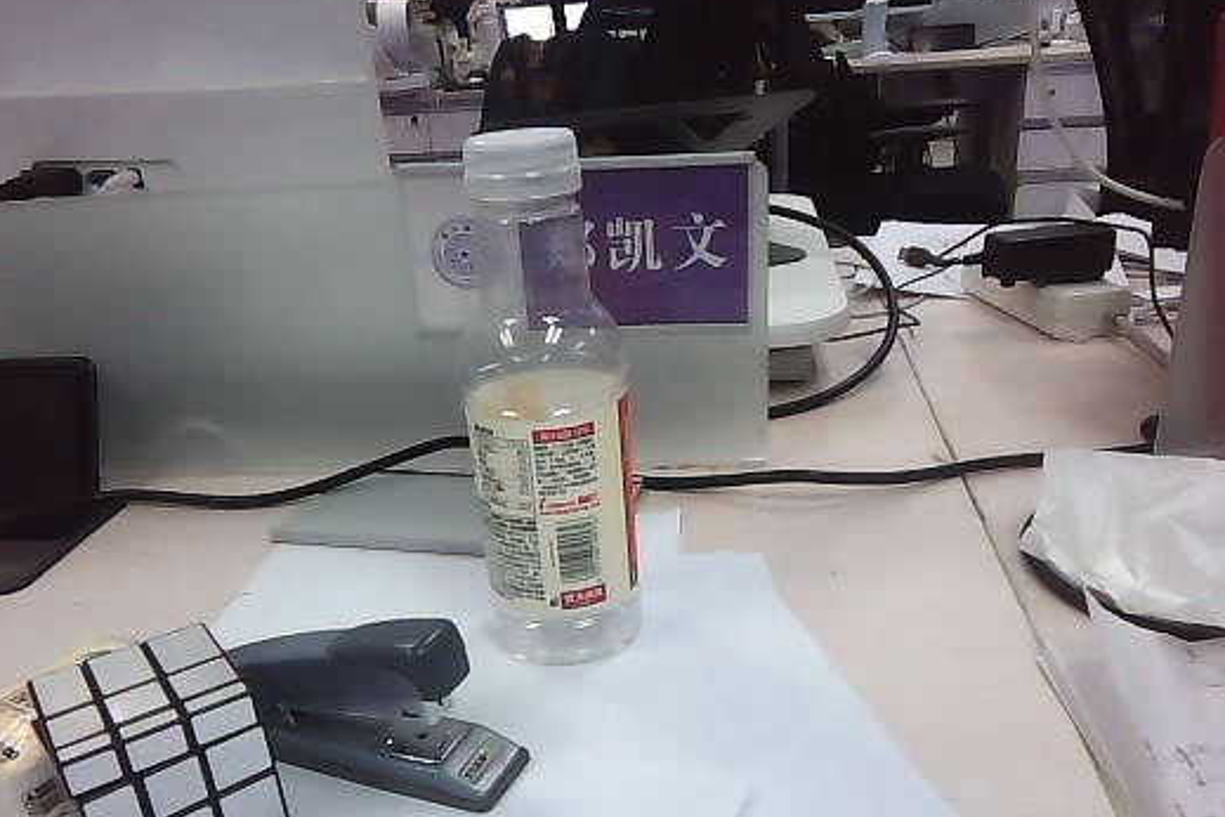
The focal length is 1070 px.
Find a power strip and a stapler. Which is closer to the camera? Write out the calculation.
Power strip: pixel (1084, 310), depth ≈ 76.5 cm
Stapler: pixel (350, 700), depth ≈ 37.2 cm
Depths: 37.2 < 76.5
Answer: stapler
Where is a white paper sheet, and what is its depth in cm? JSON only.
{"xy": [1221, 759], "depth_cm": 35.4}
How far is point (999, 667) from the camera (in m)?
0.418
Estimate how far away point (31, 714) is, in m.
0.377
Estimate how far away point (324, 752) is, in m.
0.381
